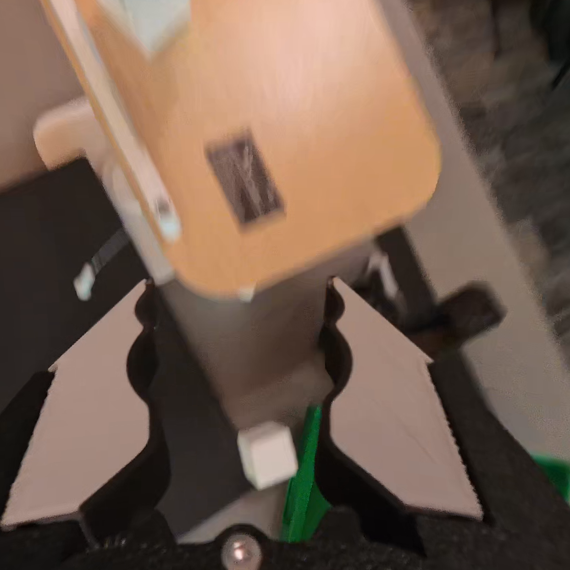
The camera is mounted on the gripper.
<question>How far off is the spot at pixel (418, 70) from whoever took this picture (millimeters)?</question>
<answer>571 mm.</answer>
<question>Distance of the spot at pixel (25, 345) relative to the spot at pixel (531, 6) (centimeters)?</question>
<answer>215.0 cm.</answer>
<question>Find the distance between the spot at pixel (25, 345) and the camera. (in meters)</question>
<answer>0.363 m.</answer>
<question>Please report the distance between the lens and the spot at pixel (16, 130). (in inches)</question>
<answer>16.0 in.</answer>
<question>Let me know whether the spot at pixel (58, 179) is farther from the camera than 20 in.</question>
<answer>No.</answer>
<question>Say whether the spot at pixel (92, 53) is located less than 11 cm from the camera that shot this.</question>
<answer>No.</answer>
